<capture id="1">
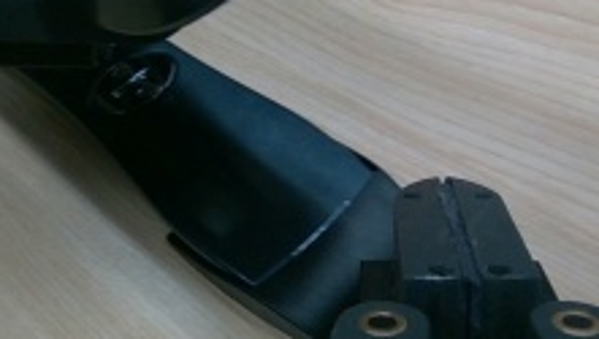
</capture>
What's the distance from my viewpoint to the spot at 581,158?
15.9 cm
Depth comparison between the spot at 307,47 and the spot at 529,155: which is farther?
The spot at 307,47
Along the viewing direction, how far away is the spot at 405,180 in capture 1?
16.8 cm
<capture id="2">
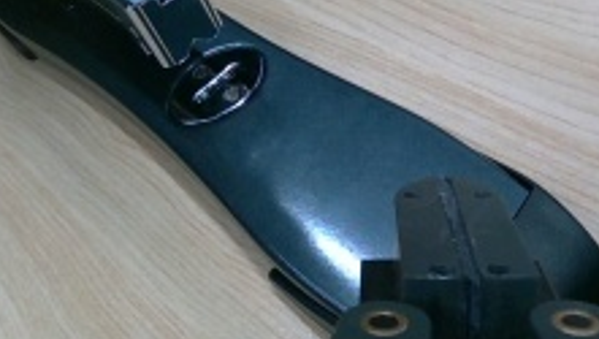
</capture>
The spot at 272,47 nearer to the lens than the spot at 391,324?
No
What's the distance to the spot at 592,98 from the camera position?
14.0 cm
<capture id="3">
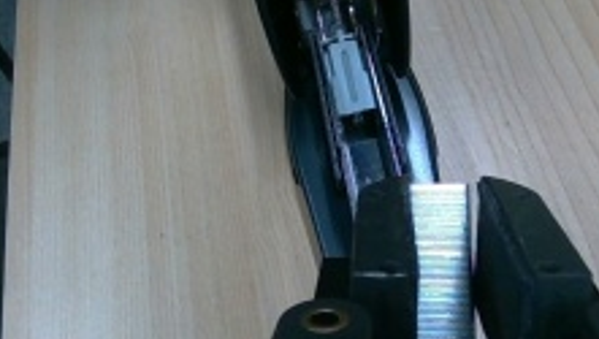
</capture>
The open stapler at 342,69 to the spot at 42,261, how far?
13.1 cm
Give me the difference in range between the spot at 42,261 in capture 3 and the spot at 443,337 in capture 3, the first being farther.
13.8 cm
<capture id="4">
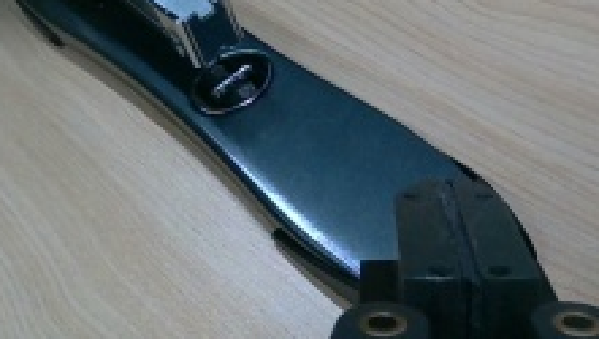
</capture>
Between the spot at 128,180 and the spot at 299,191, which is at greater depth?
The spot at 128,180
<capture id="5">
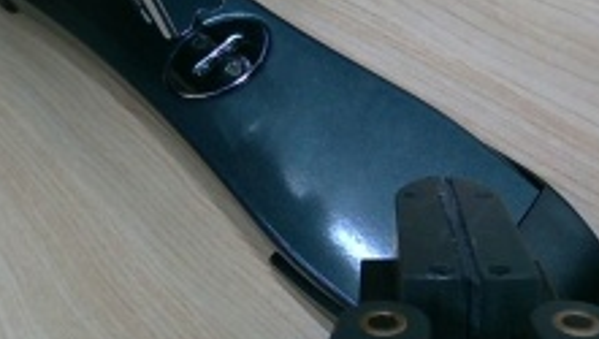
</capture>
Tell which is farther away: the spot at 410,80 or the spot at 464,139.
The spot at 410,80
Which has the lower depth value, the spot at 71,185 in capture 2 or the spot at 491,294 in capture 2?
The spot at 491,294 in capture 2
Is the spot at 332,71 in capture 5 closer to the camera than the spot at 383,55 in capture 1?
Yes
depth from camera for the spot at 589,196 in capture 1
15.1 cm
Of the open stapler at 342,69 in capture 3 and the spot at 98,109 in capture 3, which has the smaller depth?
The open stapler at 342,69 in capture 3
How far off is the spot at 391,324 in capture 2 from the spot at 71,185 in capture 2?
12.9 cm
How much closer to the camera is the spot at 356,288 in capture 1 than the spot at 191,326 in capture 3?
6.9 cm
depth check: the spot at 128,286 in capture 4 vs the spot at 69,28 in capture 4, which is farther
The spot at 69,28 in capture 4
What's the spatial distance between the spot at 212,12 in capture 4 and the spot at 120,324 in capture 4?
9.2 cm
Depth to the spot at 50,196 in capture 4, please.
20.6 cm
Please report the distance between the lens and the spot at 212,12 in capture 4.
17.6 cm
